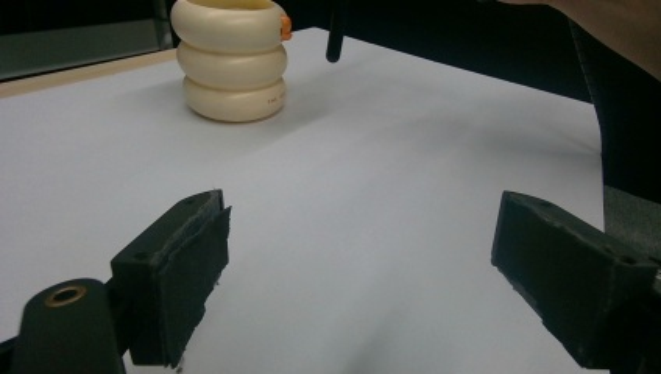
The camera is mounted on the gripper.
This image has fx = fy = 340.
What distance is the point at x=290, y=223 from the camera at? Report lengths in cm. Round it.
I'd say 23 centimeters.
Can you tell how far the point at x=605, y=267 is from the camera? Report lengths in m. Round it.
Maybe 0.07 meters.
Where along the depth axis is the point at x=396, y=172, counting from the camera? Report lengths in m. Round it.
I'd estimate 0.30 meters.
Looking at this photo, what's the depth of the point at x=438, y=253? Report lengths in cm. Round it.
That's 23 centimeters.
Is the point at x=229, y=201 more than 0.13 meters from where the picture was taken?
yes
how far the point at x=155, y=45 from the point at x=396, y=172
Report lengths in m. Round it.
I'd say 1.86 meters.
